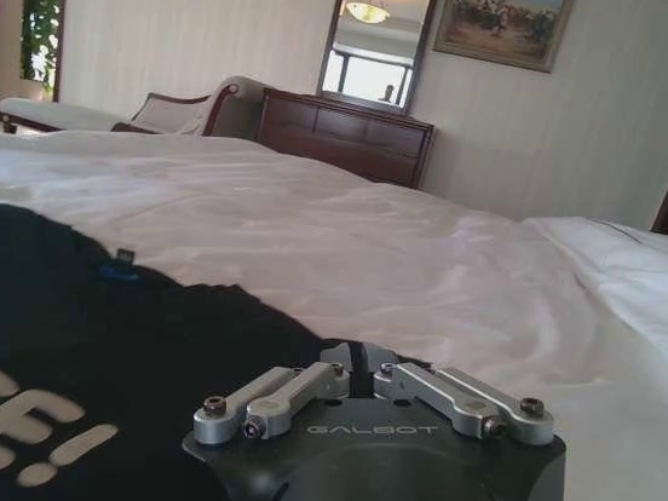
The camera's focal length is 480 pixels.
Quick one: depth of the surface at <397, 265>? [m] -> 0.644 m
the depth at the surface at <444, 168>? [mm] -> 3303 mm
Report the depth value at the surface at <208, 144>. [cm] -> 135.2 cm
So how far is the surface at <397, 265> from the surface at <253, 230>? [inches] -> 7.8 in
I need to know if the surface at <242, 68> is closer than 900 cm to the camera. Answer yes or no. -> yes
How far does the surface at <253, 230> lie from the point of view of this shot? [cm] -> 63.1 cm
